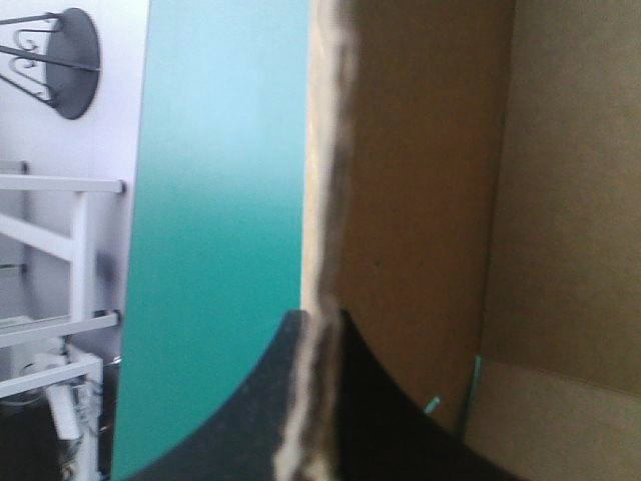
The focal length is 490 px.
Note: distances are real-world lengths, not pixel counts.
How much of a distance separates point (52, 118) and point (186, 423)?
2.44 metres

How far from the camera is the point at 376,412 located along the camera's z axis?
0.07m

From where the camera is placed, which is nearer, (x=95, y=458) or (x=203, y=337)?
(x=203, y=337)

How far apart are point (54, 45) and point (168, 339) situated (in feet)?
8.05

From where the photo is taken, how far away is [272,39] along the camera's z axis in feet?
1.44

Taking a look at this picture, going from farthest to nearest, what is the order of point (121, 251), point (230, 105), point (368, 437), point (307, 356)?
point (121, 251), point (230, 105), point (307, 356), point (368, 437)

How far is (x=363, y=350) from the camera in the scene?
0.10 m

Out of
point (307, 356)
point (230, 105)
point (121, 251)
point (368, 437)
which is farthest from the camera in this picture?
point (121, 251)

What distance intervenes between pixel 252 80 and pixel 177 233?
18.8 centimetres

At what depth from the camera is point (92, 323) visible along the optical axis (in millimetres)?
2117

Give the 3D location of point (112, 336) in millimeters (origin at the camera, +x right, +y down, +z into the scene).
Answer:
(-905, 536, 2222)

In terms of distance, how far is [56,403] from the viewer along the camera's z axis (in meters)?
2.21

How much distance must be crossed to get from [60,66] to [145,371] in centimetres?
235.4

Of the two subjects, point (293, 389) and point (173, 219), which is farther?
point (173, 219)

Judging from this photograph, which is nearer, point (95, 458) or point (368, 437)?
point (368, 437)

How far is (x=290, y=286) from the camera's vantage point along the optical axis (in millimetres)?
433

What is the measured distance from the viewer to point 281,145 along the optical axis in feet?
1.43

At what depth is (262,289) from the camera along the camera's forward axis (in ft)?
1.49

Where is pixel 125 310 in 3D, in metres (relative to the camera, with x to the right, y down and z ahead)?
(-0.232, 0.115, 0.607)

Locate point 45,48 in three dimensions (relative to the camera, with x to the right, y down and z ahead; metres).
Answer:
(-1.380, -0.855, 2.556)

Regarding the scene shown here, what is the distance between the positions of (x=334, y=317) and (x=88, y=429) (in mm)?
2436

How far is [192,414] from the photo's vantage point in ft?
1.73

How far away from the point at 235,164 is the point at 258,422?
0.42 metres
